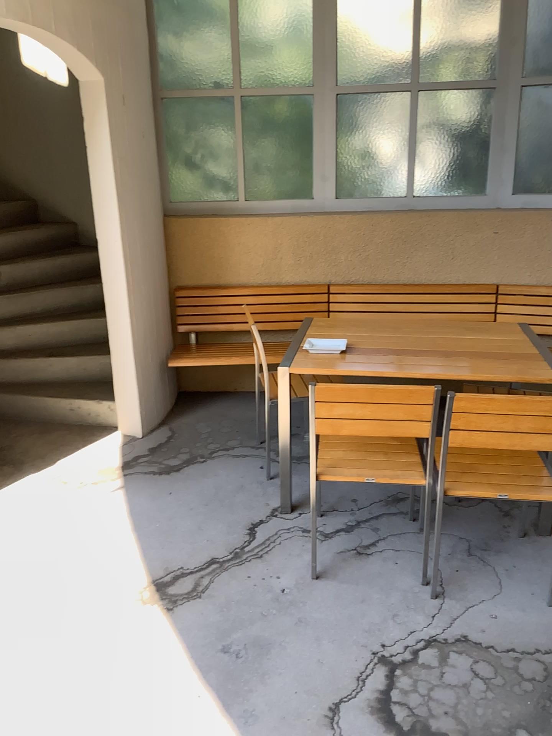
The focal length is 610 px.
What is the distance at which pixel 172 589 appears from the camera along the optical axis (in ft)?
7.87

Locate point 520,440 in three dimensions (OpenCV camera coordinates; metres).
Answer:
(0.83, 0.27, 2.07)

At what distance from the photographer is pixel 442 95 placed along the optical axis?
12.8 feet

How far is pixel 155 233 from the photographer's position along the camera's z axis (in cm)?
379

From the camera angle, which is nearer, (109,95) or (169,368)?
(109,95)

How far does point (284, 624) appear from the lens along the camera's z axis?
86.7 inches

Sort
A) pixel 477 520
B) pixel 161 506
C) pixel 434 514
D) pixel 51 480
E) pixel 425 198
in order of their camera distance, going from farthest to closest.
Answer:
pixel 425 198 → pixel 51 480 → pixel 161 506 → pixel 477 520 → pixel 434 514

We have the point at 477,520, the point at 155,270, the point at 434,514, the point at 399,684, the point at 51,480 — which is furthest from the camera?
the point at 155,270

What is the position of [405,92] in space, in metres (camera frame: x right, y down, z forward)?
(0.84, -1.72, 3.94)

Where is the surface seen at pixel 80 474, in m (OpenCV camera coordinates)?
(-1.04, 0.61, 3.29)

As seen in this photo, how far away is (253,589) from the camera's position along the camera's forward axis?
2.39 m

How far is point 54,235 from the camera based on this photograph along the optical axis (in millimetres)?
4891

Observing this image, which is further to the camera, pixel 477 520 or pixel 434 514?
pixel 477 520

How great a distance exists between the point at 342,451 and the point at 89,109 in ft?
7.17

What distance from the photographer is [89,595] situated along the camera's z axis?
2371mm

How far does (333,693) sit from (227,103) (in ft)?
11.4

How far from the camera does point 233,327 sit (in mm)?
4230

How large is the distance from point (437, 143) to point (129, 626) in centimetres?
337

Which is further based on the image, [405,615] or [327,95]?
[327,95]

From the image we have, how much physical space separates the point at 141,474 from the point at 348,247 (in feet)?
6.60

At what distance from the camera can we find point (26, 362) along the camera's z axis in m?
4.17

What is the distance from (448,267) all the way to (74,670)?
3.16 m

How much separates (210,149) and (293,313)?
1.24 metres
